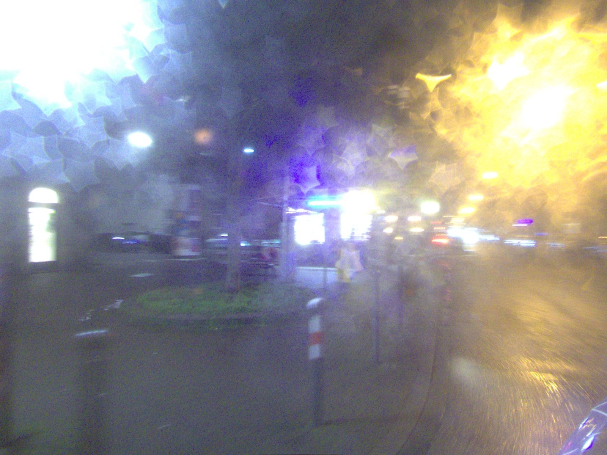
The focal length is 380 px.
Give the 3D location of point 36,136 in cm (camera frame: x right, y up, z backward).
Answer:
(-840, 275, -1177)

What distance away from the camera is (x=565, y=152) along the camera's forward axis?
45458 mm

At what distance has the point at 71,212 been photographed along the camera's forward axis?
507 inches

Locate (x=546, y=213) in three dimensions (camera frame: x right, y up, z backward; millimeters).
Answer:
(34826, 1981, -53992)

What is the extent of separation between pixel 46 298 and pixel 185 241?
36.2ft

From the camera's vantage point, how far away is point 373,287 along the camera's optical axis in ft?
31.6

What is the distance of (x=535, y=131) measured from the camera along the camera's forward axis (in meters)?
61.7

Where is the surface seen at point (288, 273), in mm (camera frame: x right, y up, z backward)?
(-425, -1236, -10486)

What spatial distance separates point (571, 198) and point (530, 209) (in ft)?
62.8

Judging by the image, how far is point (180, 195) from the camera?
19.0 meters

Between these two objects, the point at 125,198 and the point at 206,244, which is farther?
the point at 125,198

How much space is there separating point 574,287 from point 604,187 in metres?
31.2

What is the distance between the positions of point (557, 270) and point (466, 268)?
10.8 feet

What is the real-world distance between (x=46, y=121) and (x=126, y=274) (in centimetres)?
546

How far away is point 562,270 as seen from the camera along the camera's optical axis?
1437 cm

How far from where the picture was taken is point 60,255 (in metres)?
12.7

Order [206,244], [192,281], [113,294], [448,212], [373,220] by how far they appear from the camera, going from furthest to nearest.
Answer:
[448,212] > [206,244] > [373,220] > [192,281] > [113,294]

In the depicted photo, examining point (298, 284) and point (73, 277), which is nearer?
point (298, 284)

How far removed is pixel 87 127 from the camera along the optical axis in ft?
43.8

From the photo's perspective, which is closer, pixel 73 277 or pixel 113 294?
pixel 113 294

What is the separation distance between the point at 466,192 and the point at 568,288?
64225mm

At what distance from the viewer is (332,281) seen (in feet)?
35.3

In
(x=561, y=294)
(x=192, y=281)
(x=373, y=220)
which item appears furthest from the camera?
(x=373, y=220)
